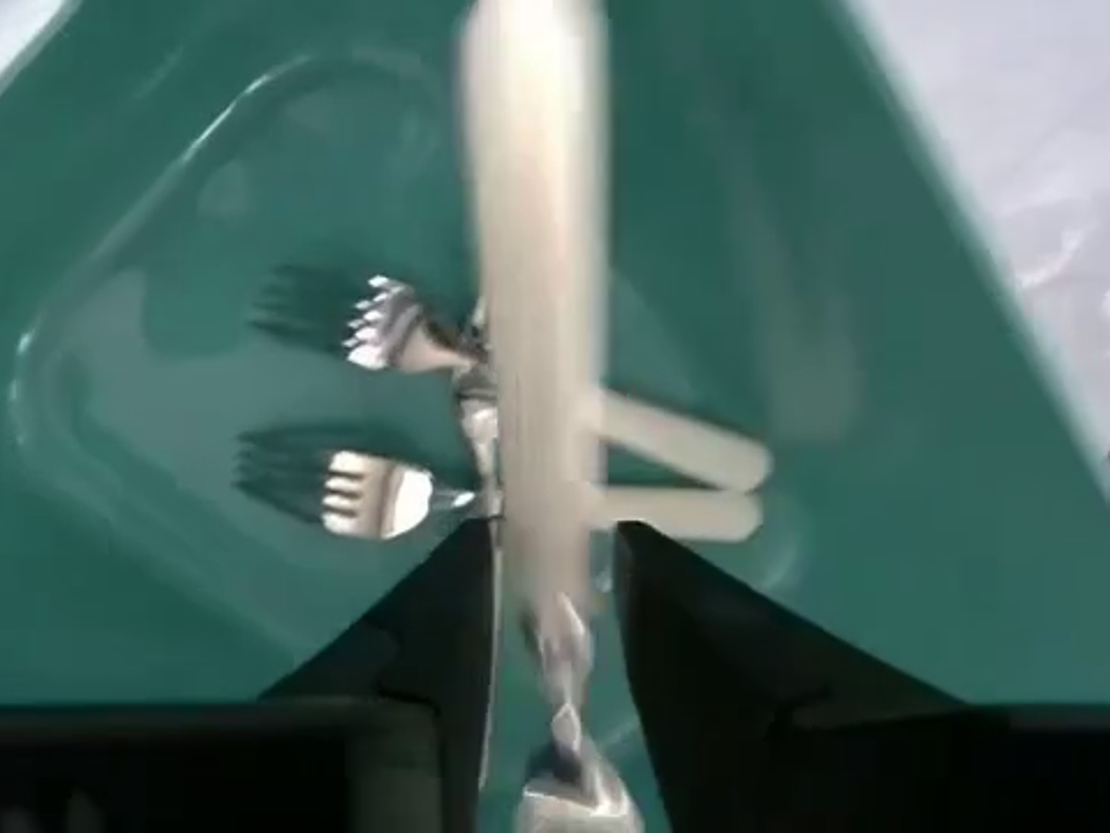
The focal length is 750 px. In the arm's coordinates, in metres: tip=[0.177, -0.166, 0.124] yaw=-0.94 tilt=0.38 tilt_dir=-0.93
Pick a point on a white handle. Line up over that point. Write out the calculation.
White handle: at (706, 452)
Going straight down, the gripper lands at: (368, 361)
Gap right in the picture ≈ 0.100 m
Gap up in the picture ≈ -0.032 m
Picture right, in the arm's axes = (cos(yaw), sin(yaw)) = (cos(-0.94), sin(-0.94)) = (0.590, -0.808)
Picture up, in the arm's axes = (-sin(yaw), cos(yaw)) = (0.808, 0.590)
Move = gap right × picture right + gap up × picture up = 0.100 × (0.590, -0.808) + (-0.032) × (0.808, 0.590) = (0.033, -0.100) m
Target = tip + move = (0.177, -0.166) + (0.033, -0.100) = (0.210, -0.266) m
Length of the move = √(0.033² + (-0.100)²) = 0.105 m
Lined up to begin with (within 0.02 m)? 0.105 ≥ 0.02, so no
